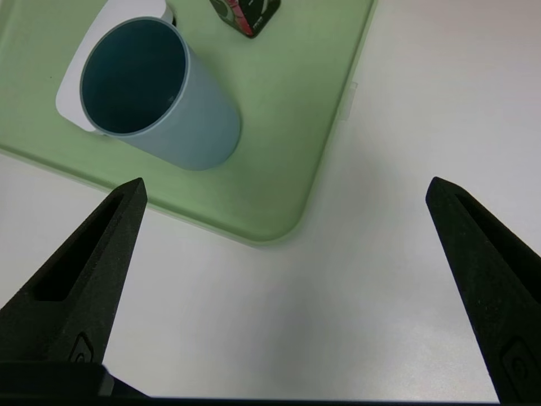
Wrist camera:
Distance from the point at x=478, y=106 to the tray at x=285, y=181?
~14.3 cm
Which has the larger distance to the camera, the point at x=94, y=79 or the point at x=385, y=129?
That's the point at x=385, y=129.
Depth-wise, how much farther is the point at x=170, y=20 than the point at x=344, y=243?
6.1 cm farther.
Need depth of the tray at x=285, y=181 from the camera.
28.0 cm.
